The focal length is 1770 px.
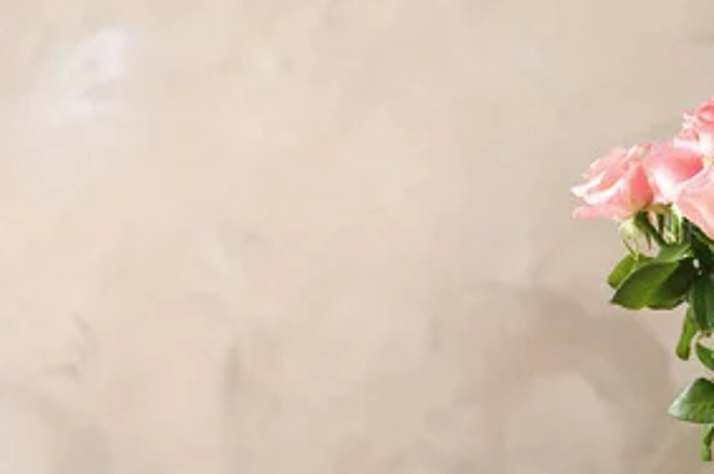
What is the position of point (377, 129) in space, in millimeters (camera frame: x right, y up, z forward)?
(22, 114, 1905)

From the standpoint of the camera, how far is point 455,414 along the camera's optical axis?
1.90m

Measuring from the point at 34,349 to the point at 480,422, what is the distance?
49 cm

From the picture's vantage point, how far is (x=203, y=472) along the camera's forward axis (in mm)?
1926

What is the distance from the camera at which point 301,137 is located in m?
1.91

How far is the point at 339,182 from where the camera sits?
191 cm

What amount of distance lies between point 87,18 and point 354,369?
1.54 feet

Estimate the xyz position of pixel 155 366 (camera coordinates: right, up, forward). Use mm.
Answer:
(-216, -140, 1928)

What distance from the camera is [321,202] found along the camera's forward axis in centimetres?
191

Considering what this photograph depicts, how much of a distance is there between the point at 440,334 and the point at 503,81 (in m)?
0.28

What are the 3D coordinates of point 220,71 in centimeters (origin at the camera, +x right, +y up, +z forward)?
(-14, 18, 192)

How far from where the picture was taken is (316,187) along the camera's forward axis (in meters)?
1.91

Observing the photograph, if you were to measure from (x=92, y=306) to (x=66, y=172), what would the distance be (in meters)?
0.15

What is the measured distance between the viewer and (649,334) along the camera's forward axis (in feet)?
6.16

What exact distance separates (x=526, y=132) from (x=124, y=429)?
537 mm

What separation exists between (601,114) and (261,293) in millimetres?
412

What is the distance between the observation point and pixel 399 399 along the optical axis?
1.90 m

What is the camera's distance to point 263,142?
1.91m
